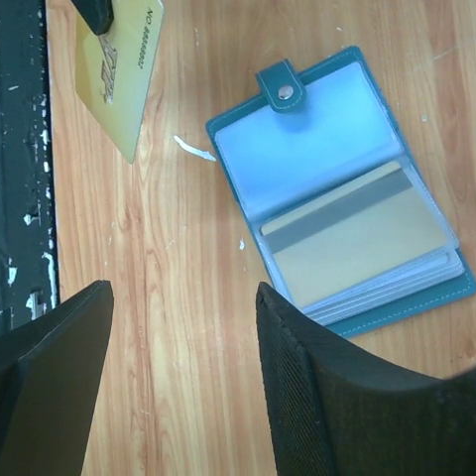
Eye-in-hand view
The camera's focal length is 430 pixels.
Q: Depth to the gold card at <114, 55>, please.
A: 0.171 m from the camera.
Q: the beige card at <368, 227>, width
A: Just about 0.053 m.
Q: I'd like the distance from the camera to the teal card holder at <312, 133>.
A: The teal card holder at <312, 133> sits about 0.254 m away.
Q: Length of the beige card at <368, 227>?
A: Around 0.086 m long.
